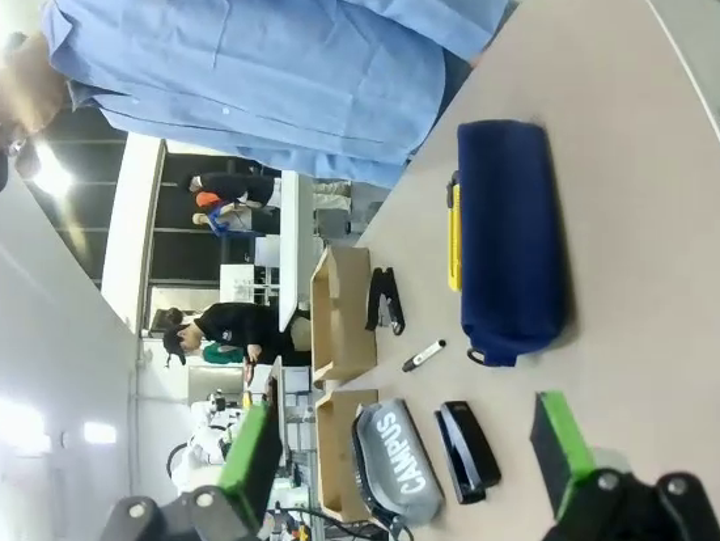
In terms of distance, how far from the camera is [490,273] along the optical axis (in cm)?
37.5

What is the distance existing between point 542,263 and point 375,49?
39.4 centimetres

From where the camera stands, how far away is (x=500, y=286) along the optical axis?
0.371 metres

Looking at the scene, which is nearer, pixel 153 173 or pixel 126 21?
pixel 126 21

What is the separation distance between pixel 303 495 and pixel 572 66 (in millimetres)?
2508

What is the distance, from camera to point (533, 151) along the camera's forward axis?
0.398 metres

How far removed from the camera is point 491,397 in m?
0.479

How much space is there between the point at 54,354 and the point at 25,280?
762mm

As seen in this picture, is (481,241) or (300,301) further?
(300,301)

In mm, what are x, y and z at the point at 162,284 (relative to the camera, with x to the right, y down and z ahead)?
(-2789, 190, 6274)

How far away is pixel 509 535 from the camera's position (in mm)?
416

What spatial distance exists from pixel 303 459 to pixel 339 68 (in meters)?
2.395

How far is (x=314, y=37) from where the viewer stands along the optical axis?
0.568 m

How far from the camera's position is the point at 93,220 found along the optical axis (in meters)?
5.724

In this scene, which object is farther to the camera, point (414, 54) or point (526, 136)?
point (414, 54)

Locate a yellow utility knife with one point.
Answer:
[454,242]

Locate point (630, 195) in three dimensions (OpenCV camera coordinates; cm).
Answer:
(19.9, -5.7, 30.6)

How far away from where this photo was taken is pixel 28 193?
2763 mm
